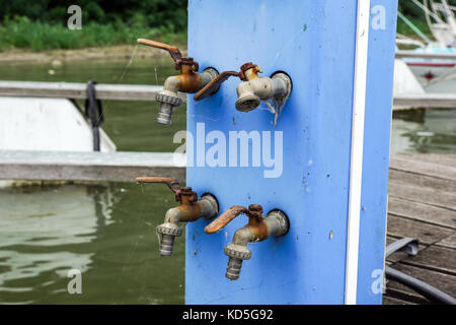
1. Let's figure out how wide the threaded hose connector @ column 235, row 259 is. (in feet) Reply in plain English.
0.1 ft wide.
